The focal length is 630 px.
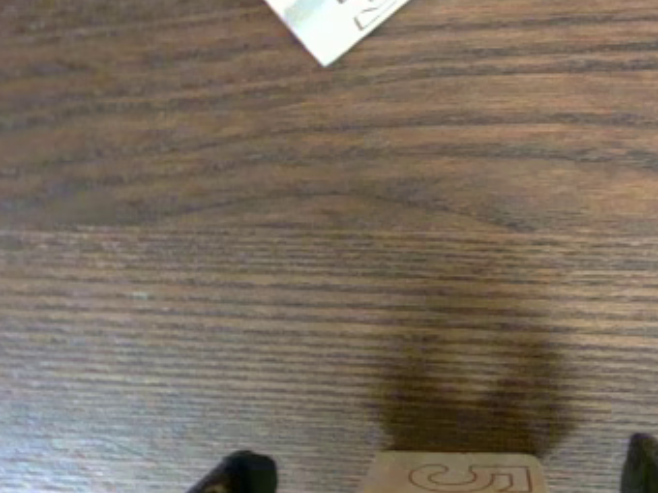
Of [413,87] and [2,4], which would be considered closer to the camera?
[413,87]

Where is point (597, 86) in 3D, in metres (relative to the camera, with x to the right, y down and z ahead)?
(0.048, -0.029, 0.108)

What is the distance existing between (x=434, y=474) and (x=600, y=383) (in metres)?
0.034

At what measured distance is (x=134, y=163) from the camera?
0.131 metres

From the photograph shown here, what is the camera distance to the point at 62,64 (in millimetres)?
135

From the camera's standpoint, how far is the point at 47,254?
13.5 cm

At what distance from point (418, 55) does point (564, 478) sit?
82 mm

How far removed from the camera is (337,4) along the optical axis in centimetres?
10.1

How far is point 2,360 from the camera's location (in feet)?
0.449

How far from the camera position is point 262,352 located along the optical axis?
123 millimetres

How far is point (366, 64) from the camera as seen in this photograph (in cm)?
11.9

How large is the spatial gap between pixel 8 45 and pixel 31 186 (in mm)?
29

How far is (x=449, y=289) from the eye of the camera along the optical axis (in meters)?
0.114

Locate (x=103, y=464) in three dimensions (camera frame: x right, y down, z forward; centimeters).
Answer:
(-4.4, 4.3, 13.0)

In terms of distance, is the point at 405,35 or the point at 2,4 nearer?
the point at 405,35

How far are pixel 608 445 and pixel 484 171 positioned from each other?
0.055 meters

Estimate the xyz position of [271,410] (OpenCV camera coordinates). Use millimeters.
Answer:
(-10, 31, 122)

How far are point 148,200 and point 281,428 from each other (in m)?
0.051

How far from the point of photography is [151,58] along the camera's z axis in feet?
0.428

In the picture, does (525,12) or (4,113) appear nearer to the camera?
(525,12)

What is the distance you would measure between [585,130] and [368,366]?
5.9 cm
